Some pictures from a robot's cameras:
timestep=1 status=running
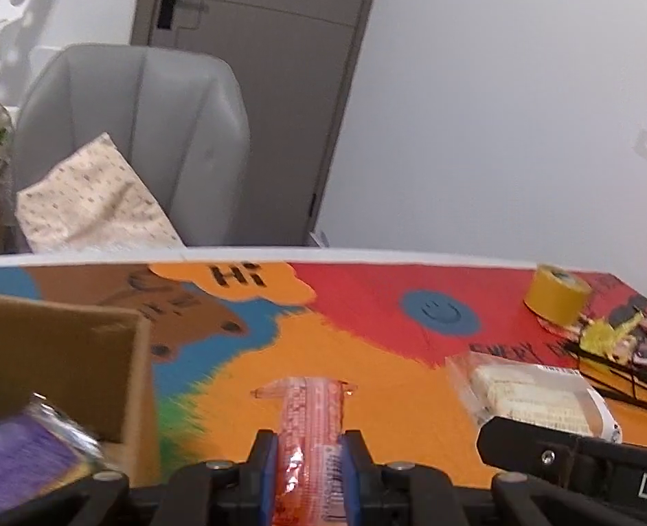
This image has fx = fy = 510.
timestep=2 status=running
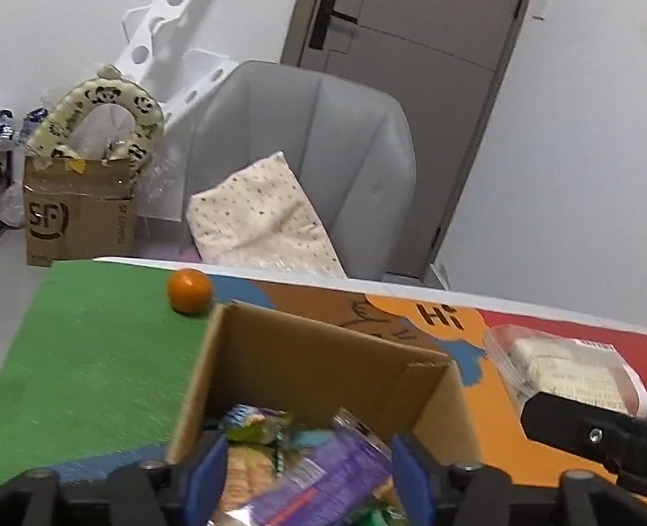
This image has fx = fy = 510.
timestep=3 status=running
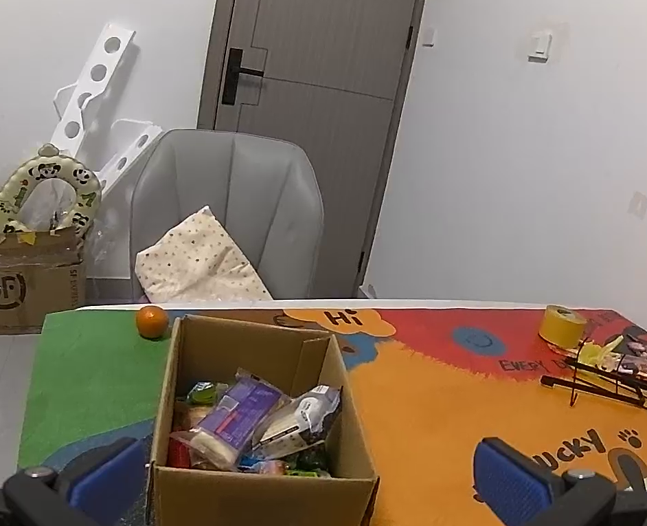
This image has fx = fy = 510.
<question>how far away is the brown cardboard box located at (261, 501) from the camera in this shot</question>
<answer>It's roughly 31.7 centimetres from the lens.</answer>
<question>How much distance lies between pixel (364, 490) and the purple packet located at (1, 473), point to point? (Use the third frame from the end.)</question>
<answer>roughly 17.9 centimetres</answer>
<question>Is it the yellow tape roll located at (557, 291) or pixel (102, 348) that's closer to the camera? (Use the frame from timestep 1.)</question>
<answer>Pixel (102, 348) is the nearer one.</answer>
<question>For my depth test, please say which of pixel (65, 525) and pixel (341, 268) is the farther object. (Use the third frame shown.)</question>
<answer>Pixel (341, 268), by depth.</answer>
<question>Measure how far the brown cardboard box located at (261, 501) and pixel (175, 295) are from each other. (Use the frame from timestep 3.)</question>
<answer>Just about 88.9 centimetres.</answer>
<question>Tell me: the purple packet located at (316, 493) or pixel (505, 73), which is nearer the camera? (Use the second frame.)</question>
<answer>The purple packet located at (316, 493) sits closer.</answer>
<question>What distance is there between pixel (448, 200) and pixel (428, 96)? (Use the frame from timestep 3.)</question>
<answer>~48.8 centimetres</answer>
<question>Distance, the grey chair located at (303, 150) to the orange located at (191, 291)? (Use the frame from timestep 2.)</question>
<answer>roughly 70.7 centimetres</answer>
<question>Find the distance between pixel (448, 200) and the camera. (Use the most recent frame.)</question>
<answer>190.2 centimetres from the camera.</answer>
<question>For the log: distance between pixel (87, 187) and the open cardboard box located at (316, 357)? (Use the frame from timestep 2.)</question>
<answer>Looks like 149.4 centimetres.</answer>
